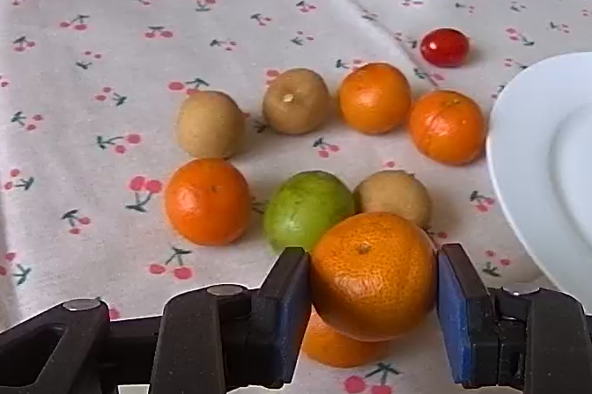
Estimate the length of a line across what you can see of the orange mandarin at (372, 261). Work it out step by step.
Real span ≈ 2.9 cm
Opposite edges: (372, 213), (372, 341)
Span in the image = 341 − 213 = 128 px
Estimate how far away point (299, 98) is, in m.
0.26
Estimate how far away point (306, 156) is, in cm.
26.5
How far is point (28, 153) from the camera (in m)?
0.23
